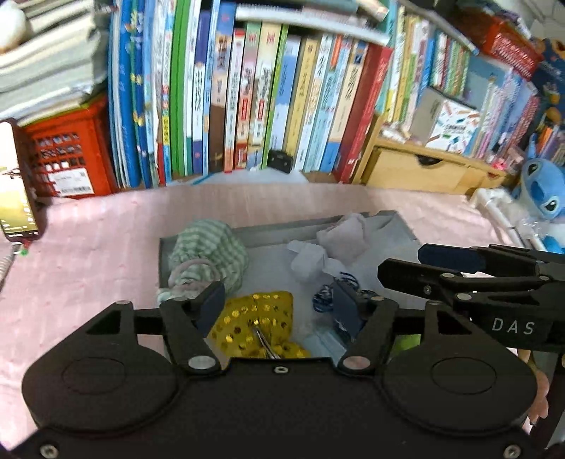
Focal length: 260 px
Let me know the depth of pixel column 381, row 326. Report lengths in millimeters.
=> Roughly 77 millimeters.
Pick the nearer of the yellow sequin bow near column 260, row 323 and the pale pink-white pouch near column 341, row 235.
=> That would be the yellow sequin bow.
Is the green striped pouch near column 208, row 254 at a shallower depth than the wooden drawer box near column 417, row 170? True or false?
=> True.
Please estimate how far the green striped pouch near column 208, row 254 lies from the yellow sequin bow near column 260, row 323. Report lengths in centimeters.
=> approx 7.1 centimeters
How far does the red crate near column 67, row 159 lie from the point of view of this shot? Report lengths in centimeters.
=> Looks like 24.4 centimeters.
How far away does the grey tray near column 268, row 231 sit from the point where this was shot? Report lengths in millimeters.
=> Somewhere near 279 millimeters.
